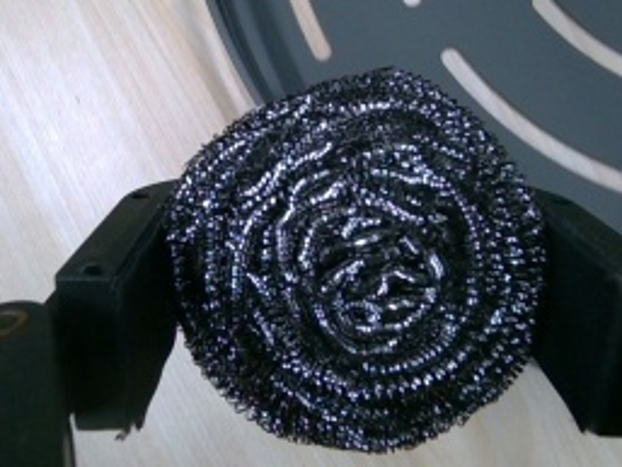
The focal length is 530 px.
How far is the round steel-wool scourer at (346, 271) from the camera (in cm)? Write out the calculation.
True size ~ 5.6 cm
Endpoints: (185, 332), (532, 202)
Apparent size = sqrt((532 - 185)**2 + (332 - 202)**2) = 371 px
Distance = focal length * true size / apparent size = 530 * 5.6 / 371 = 8.0 cm
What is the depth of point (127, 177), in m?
0.21
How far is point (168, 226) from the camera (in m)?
0.08
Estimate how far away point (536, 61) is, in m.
0.20
